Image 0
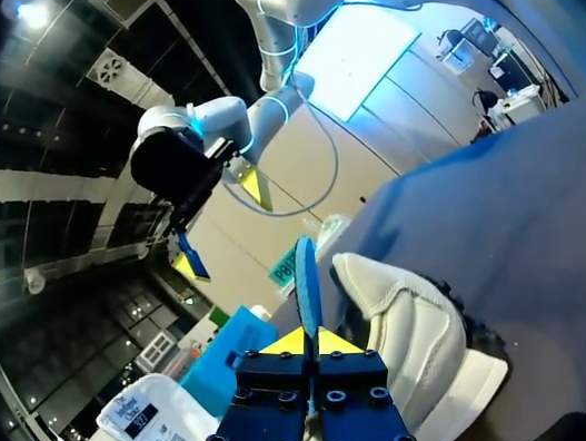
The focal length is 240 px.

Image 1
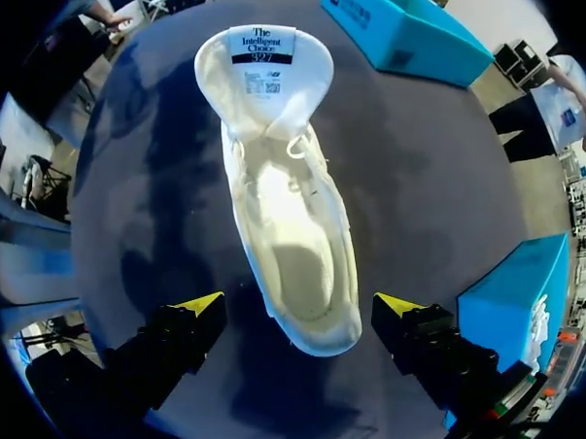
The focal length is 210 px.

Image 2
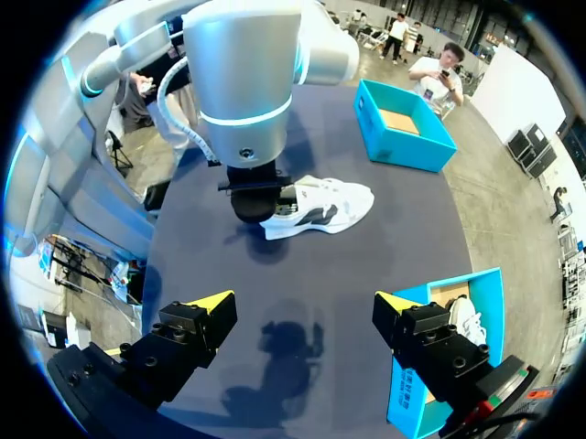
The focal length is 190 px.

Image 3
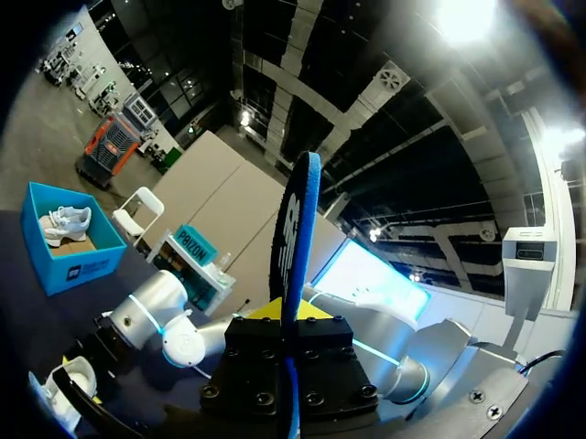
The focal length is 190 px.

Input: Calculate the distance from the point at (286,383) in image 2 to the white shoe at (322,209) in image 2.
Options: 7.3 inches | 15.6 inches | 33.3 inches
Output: 15.6 inches
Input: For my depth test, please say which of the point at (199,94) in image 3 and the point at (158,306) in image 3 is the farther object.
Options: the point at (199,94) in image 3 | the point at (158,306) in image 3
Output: the point at (199,94) in image 3
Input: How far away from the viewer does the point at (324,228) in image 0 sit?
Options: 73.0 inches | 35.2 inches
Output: 73.0 inches
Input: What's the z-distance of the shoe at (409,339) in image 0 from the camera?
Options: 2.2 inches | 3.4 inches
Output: 3.4 inches
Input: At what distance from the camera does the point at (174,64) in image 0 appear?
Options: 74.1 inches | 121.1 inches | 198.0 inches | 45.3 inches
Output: 121.1 inches
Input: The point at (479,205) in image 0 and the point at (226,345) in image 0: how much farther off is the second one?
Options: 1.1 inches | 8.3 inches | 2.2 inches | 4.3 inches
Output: 8.3 inches
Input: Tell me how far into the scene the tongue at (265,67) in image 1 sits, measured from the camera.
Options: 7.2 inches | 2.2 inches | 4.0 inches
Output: 4.0 inches
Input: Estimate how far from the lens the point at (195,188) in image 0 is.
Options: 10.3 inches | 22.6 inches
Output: 10.3 inches
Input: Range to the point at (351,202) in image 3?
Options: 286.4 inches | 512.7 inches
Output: 286.4 inches
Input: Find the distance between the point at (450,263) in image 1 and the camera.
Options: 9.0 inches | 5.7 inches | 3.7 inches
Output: 9.0 inches
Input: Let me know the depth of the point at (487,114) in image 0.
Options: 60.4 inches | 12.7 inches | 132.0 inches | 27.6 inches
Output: 60.4 inches
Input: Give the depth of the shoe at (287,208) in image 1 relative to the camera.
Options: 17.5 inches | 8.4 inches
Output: 8.4 inches
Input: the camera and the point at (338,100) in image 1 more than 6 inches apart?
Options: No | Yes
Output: Yes
